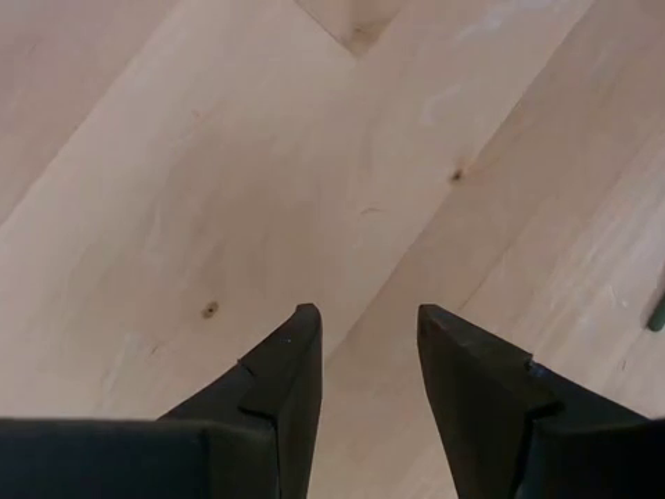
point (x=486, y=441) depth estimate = 7 cm
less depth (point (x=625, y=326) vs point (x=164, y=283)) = Point (x=164, y=283)
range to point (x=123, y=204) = 12 cm
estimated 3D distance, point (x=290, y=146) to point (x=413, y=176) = 4 cm
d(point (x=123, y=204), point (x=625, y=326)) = 17 cm
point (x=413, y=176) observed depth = 14 cm
